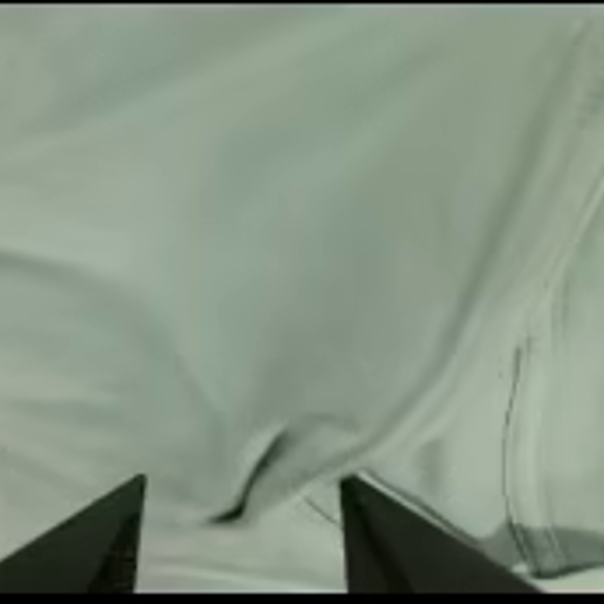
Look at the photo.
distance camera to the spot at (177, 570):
29.1 cm.
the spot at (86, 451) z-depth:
27.3 cm.
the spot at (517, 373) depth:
24.3 cm.
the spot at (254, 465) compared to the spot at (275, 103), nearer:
The spot at (275, 103).
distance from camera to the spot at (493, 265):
23.0 cm.
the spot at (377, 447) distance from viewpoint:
25.8 cm.
